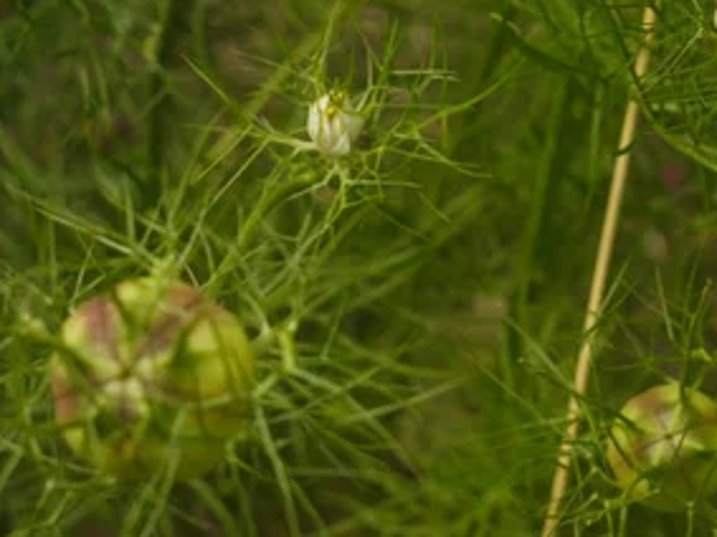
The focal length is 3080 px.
Quick one: depth of the green seed pod at column 153, row 381? Give it in cm. Tell me briefly. The green seed pod at column 153, row 381 sits about 40.7 cm away.
Guess how far the point at column 178, row 353 is from the lens. Give it in cm. Tell me briefly. 40.8 cm, roughly.
Can you estimate how far the point at column 178, row 353 is from the point at column 100, row 21? Give it in cm. Tell me briefly. Straight line: 20.9 cm.
Has the point at column 186, row 404 got more than 20 cm of space between it and the camera? (Y/N) Y.
